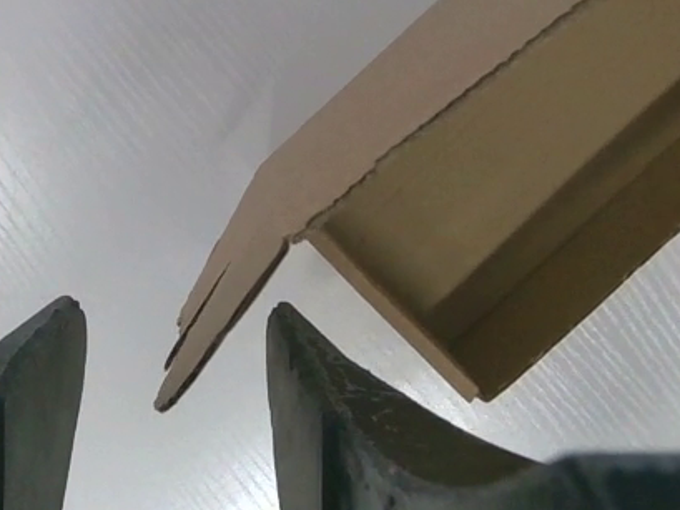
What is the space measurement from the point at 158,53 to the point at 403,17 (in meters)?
0.088

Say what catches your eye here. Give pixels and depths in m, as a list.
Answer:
- box (564, 107): 0.266 m

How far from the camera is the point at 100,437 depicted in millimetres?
267

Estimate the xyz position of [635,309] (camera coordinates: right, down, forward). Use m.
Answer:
(0.102, 0.019, 0.278)

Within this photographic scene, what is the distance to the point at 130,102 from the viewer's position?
0.253 meters

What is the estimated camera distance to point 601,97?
0.267m

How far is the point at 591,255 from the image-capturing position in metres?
0.261

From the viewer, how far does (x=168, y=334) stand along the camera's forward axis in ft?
0.868

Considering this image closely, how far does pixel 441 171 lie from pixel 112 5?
0.133 m

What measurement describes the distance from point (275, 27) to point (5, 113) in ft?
0.344

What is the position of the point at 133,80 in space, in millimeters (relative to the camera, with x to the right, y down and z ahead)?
(-75, -64, 252)

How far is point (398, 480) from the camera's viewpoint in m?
0.063

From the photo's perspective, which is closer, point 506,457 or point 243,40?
point 506,457

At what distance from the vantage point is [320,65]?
0.844ft

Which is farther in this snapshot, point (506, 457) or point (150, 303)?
point (150, 303)

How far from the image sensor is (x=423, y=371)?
27.4 centimetres

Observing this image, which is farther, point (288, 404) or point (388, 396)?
point (288, 404)

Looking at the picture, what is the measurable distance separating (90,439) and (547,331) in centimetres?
16.9
